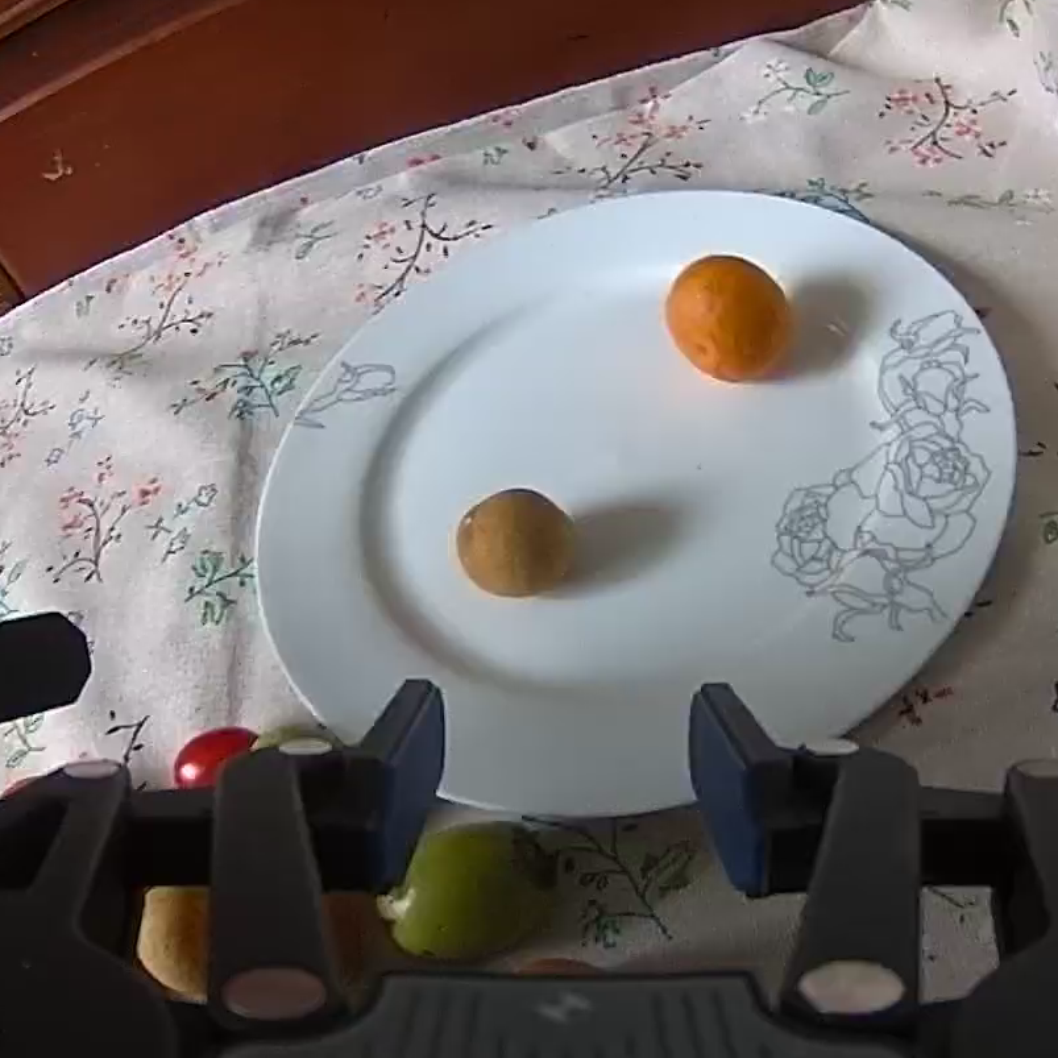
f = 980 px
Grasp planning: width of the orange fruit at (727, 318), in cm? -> 3.5 centimetres, roughly.
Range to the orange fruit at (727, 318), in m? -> The camera is 0.254 metres from the orange fruit at (727, 318).
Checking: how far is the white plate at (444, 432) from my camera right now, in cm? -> Roughly 28.6 centimetres from the viewpoint.
